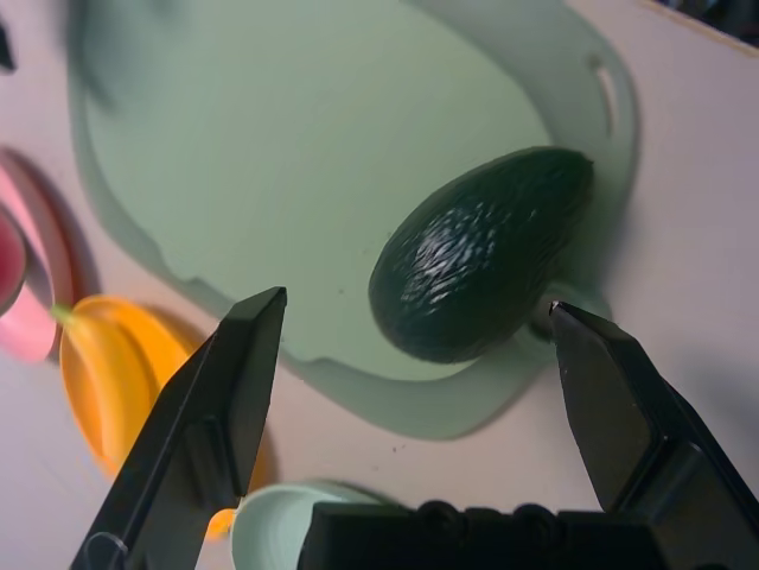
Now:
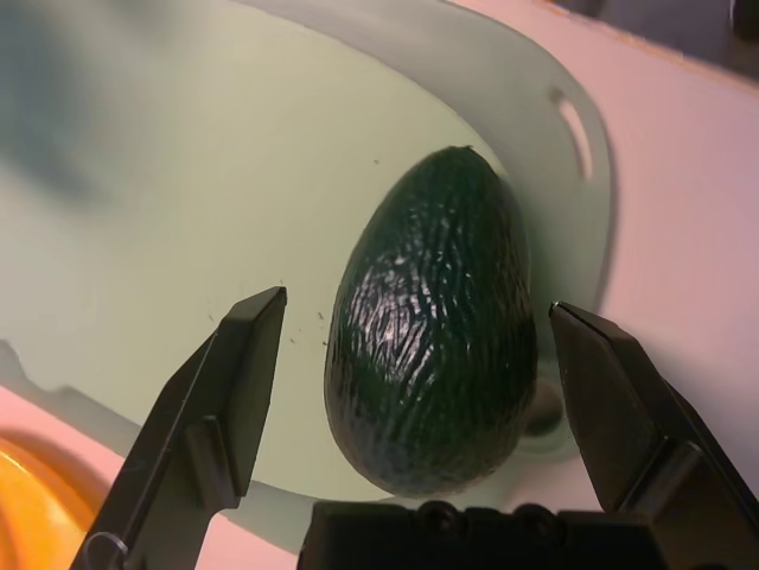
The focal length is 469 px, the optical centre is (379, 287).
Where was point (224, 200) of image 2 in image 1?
[320, 137]
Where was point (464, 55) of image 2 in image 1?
[521, 23]
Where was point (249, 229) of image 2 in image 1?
[339, 162]
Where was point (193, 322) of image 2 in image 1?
[293, 233]
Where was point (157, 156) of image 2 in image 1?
[268, 98]
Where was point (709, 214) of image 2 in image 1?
[713, 171]
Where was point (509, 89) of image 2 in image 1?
[556, 56]
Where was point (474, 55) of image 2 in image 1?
[530, 24]
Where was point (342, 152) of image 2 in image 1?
[415, 103]
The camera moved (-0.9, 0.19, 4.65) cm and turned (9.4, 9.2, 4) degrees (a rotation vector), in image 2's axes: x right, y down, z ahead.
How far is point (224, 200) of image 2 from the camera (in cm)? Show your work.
Match in image 1: (320, 137)
Lens distortion: small
With the camera's turn undone = (320, 137) rotated by (-9.4, -9.2, -4) degrees = (237, 222)
Parallax in y = 222 − 200 = 22 px
Pixels from centre = 222 − 287 = -65 px
Depth = (focal length × move down − pixels from centre × move ahead) ÷ parallax = (469 × 0.19 − (-65) × 4.65) ÷ 22 = (89.11 − (-302.25)) ÷ 22 = 391.36 ÷ 22 = 17.8 cm
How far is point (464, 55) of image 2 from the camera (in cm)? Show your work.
Match in image 1: (521, 23)
Lens distortion: small
With the camera's turn undone = (521, 23) rotated by (-9.4, -9.2, -4) degrees = (421, 117)
Parallax in y = 117 − 55 = 62 px
Pixels from centre = 117 − 287 = -170 px
Depth = (focal length × move down − pixels from centre × move ahead) ÷ parallax = (469 × 0.19 − (-170) × 4.65) ÷ 62 = (89.11 − (-790.5)) ÷ 62 = 879.61 ÷ 62 = 14.2 cm
